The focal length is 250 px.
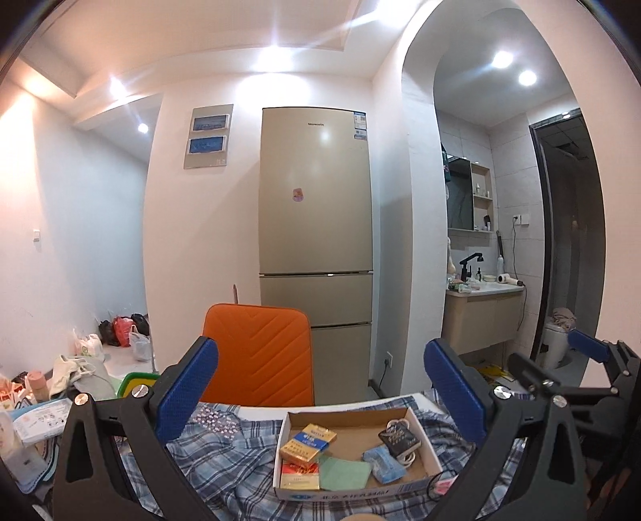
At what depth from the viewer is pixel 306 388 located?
62.4 centimetres

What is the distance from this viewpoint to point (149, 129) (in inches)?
73.35

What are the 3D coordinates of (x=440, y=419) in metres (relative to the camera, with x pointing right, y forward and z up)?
(0.232, 0.362, -0.289)

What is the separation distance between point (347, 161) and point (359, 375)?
105.2 cm

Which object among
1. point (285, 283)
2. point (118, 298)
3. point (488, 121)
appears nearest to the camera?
point (285, 283)

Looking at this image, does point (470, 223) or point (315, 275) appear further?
point (470, 223)

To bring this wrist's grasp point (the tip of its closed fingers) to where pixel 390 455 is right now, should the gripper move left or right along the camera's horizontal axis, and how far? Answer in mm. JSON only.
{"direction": "right", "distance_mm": 110}

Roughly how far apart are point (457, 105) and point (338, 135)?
1406 mm

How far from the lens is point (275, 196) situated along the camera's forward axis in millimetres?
1038

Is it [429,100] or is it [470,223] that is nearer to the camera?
[429,100]

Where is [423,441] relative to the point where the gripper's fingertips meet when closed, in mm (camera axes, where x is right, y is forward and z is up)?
(174, 179, -256)

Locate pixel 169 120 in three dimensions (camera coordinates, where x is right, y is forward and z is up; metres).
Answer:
(-1.130, 1.358, 1.111)

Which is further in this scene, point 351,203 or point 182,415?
point 351,203

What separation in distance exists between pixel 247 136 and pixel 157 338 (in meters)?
1.58

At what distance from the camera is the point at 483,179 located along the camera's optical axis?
1.71 metres

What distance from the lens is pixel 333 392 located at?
3.774 feet

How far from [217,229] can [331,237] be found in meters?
0.82

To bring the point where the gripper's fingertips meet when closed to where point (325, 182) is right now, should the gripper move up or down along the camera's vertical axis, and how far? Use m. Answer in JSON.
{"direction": "up", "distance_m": 0.417}

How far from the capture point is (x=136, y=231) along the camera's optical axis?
2.67m

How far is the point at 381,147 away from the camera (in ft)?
5.03

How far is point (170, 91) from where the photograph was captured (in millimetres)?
1322

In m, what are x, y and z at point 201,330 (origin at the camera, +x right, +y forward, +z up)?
(-0.815, 1.526, -0.431)

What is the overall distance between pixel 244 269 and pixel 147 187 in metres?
0.96

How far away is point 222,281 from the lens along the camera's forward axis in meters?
1.52

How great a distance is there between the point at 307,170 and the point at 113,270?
9.418 ft

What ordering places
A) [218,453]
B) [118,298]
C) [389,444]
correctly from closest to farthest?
1. [218,453]
2. [389,444]
3. [118,298]

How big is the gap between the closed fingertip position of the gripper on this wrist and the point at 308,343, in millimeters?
558
